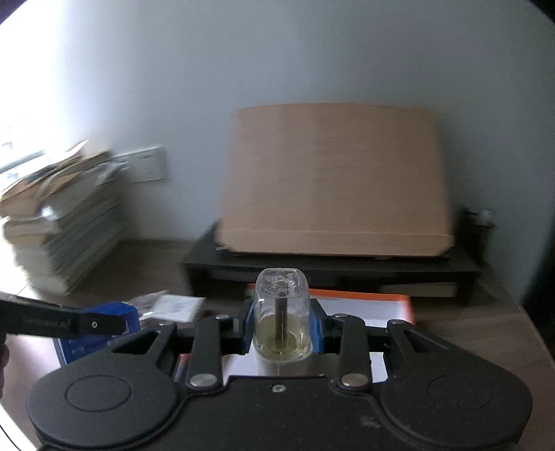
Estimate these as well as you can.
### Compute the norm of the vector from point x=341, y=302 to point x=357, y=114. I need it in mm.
321 millimeters

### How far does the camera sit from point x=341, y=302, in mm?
355 millimeters

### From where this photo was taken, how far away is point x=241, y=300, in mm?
428 millimeters

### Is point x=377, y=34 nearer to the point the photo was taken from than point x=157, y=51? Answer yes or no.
Yes

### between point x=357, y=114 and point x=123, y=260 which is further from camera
Point x=123, y=260

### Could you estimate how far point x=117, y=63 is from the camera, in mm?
457 millimeters

